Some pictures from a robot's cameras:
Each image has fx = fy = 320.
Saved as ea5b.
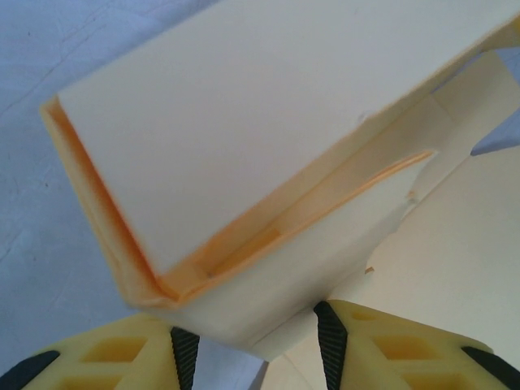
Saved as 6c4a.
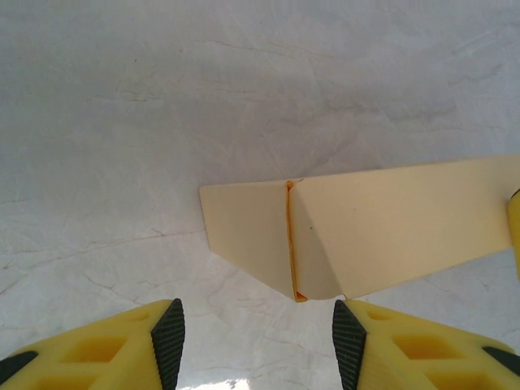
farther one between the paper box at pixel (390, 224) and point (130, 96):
point (130, 96)
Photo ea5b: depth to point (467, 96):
6.6 in
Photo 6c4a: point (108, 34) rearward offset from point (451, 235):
2.4 in
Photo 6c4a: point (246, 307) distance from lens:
8.1 in
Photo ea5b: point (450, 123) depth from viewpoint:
6.5 in
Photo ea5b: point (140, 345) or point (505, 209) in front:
point (140, 345)
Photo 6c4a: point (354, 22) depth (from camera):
10.1 in
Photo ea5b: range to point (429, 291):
6.0 in
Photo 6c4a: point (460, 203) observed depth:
4.9 in
